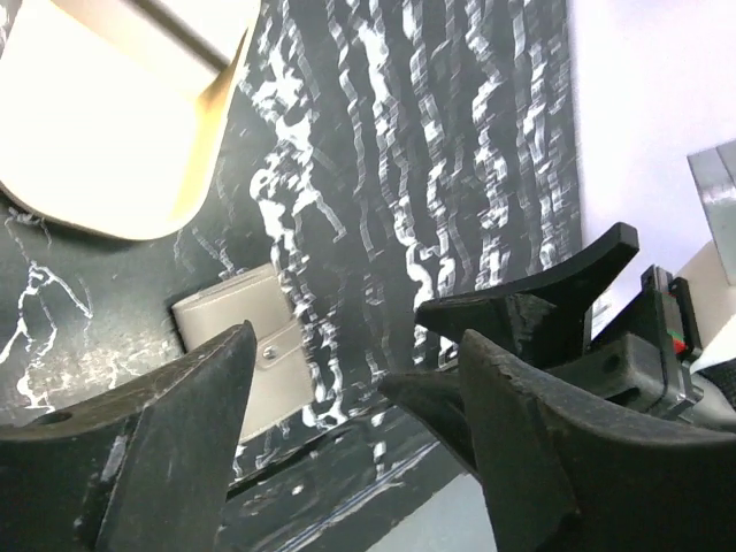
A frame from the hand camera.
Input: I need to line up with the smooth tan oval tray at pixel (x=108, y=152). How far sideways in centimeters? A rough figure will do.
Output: Best guess: 14 centimeters to the left.
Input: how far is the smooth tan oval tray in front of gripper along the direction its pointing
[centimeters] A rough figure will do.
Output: Something like 14 centimeters.
